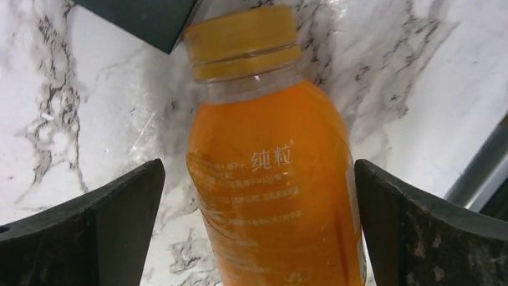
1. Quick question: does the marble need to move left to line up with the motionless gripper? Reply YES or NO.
YES
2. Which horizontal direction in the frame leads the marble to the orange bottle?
left
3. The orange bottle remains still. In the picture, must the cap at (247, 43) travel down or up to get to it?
down
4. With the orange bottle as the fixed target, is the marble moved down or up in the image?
down
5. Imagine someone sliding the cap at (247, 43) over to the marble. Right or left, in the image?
right
